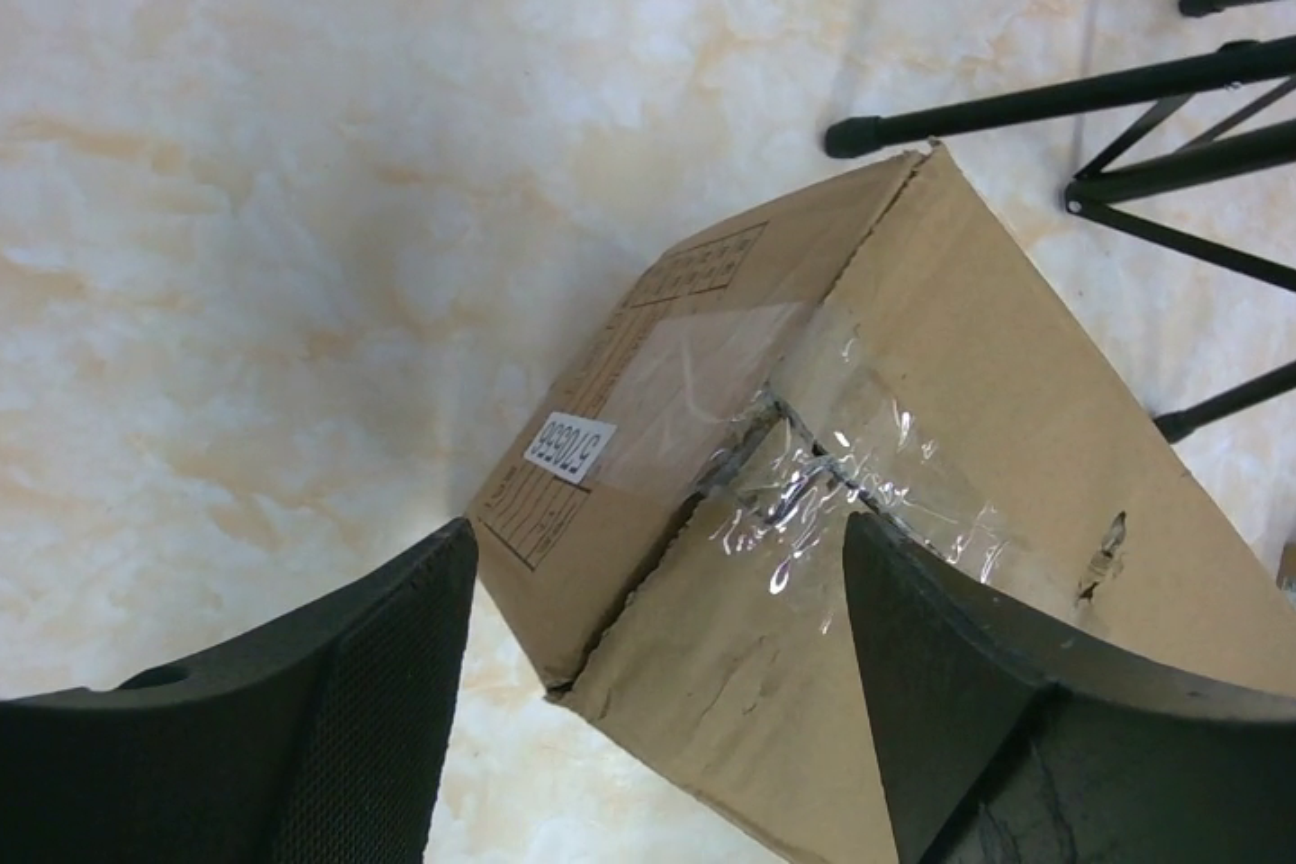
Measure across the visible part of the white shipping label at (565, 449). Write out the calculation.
Physical span: about 2.0 cm
Opposite edges: (552, 473), (582, 418)
Span in pixels = sqrt((582 - 552)^2 + (473 - 418)^2) = 63 px
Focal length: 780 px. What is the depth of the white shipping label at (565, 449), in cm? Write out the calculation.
Depth = focal length * physical span / span in pixels = 780 * 2.0 / 63 = 24.8 cm
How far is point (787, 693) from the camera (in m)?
0.172
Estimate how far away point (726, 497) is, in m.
0.159
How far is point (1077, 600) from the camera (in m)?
0.206
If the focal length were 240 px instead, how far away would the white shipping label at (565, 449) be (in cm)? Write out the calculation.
Depth = focal length * physical span / span in pixels = 240 * 2.0 / 63 = 7.6 cm
